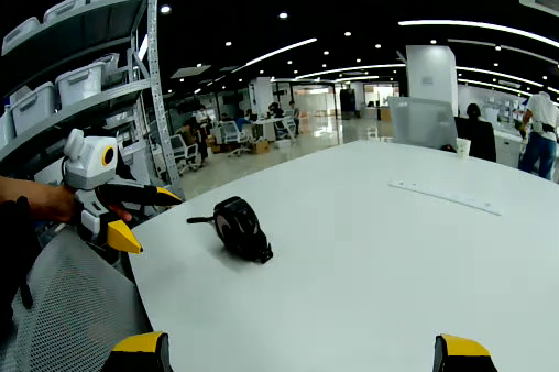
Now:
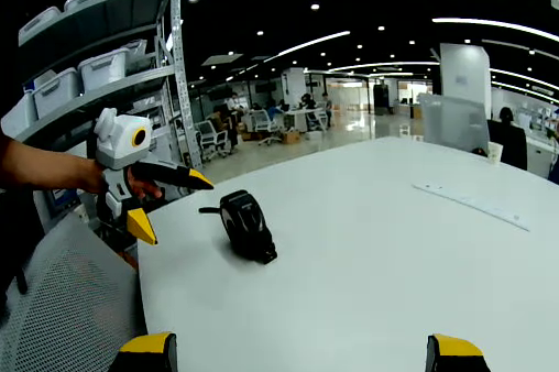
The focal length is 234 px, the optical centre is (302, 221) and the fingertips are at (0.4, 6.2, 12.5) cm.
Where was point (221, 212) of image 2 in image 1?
[215, 219]
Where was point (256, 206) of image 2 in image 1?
[251, 210]
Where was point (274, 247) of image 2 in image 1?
[270, 248]
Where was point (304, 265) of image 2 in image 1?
[299, 263]
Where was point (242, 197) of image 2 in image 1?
[237, 203]
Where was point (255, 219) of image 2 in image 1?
[252, 222]
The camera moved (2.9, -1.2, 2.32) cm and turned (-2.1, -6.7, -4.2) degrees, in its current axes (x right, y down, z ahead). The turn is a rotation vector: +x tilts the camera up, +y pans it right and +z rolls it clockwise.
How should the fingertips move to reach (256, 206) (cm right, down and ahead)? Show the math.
In image 1: (251, 210)
Lens distortion: small
Without the rotation = (251, 210) rotated by (2.1, 6.7, 4.2) degrees = (280, 199)
Shift in x = 280 − 256 = 24 px
Pixels from centre = 280 − 302 = -22 px
Depth = (focal length × move right − pixels from centre × move ahead) ÷ shift = (234 × 2.9 − (-22) × 2.32) ÷ 24 = (678.6 − (-51.04)) ÷ 24 = 729.64 ÷ 24 = 30.4 cm
Right of the camera = (x − centre x) × depth ÷ focal length = (256 − 302) × 30.4 ÷ 234 = -6.0 cm
Down from the camera = (y − centre y) × depth ÷ focal length = (206 − 221) × 30.4 ÷ 234 = -1.9 cm
From the fingertips = (right, down, depth) − fingertips = (-6.0, -1.9, 30.4) − (0.4, 6.2, 12.5) = (-6.4, -8.1, 17.9) cm
Between the fingers? no
